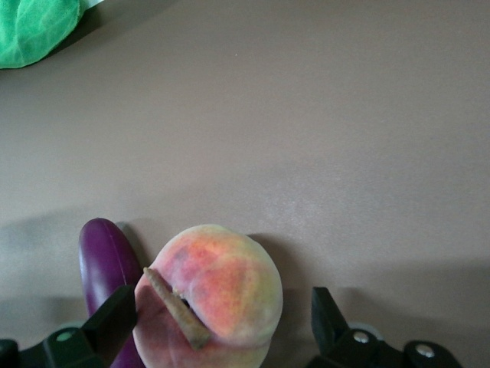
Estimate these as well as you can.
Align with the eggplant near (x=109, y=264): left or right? Left
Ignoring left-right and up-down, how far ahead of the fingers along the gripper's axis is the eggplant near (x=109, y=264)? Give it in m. Approximately 0.041 meters
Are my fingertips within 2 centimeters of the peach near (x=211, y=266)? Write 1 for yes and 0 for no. 0
